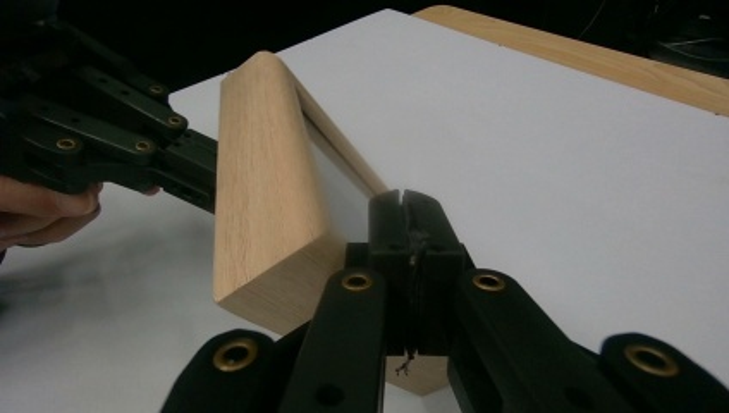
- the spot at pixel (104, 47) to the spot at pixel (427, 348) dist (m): 0.183
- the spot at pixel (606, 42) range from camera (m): 1.279
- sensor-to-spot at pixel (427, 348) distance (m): 0.079
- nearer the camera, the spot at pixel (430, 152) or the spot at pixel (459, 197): spot at pixel (459, 197)
